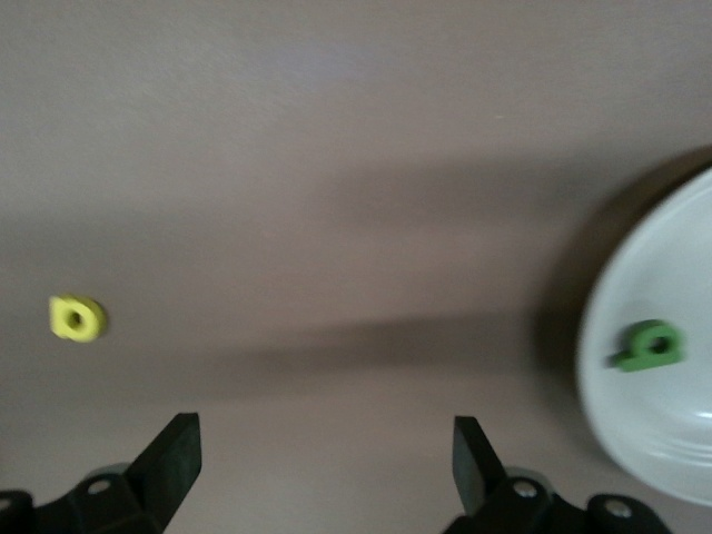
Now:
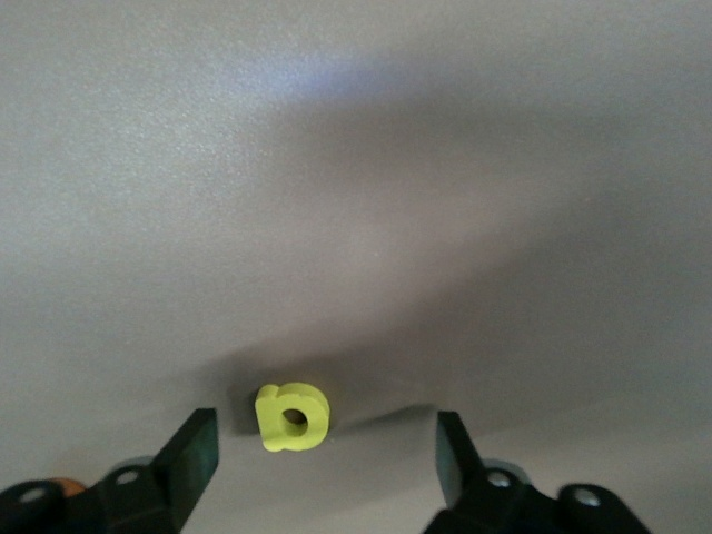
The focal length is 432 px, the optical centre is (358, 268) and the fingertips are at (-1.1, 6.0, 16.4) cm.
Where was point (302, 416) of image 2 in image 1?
[81, 318]
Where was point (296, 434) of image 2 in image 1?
[75, 329]
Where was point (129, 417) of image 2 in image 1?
out of view
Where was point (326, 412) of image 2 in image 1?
[96, 319]
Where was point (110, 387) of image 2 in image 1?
out of view
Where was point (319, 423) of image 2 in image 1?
[90, 325]
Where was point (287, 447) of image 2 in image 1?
[69, 336]
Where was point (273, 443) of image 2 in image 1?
[59, 331]
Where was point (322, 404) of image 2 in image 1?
[94, 314]
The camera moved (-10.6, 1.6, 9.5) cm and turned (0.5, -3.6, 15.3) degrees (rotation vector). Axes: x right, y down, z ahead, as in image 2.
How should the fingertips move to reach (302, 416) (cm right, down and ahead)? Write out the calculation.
In image 1: (81, 318)
Lens distortion: small
Corrected for the turn = (81, 318) rotated by (-0.5, 3.6, -15.3) degrees = (139, 385)
Shift in x = 139 - 302 = -163 px
Pixels from centre = 139 - 358 = -219 px
Depth = (focal length × move right - pixels from centre × move ahead) / shift = (432 × (-10.6) - (-219) × 9.5) / (-163) = (-4579.2 - (-2080.5)) / (-163) = -2498.7 / (-163) = 15.3 cm
Right of the camera = (x - centre x) × depth / focal length = (302 - 358) × 15.3 / 432 = -2.0 cm
Down from the camera = (y - centre y) × depth / focal length = (416 - 268) × 15.3 / 432 = 5.2 cm
Offset = (right, down, depth) - fingertips = (-2.0, 5.2, 15.3) - (-1.1, 6.0, 16.4) = (-0.9, -0.8, -1.1) cm
Between the fingers? yes
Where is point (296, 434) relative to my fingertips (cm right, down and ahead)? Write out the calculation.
In image 1: (75, 329)
Lens distortion: small
Corrected for the turn = (75, 329) rotated by (-0.5, 3.6, -15.3) degrees = (137, 397)
Shift in x = 137 - 296 = -159 px
Pixels from centre = 137 - 358 = -221 px
Depth = (focal length × move right - pixels from centre × move ahead) / shift = (432 × (-10.6) - (-221) × 9.5) / (-159) = (-4579.2 - (-2099.5)) / (-159) = -2479.7 / (-159) = 15.6 cm
Right of the camera = (x - centre x) × depth / focal length = (296 - 358) × 15.6 / 432 = -2.2 cm
Down from the camera = (y - centre y) × depth / focal length = (434 - 268) × 15.6 / 432 = 6.0 cm
Offset = (right, down, depth) - fingertips = (-2.2, 6.0, 15.6) - (-1.1, 6.0, 16.4) = (-1.1, 0.0, -0.8) cm
Between the fingers? yes
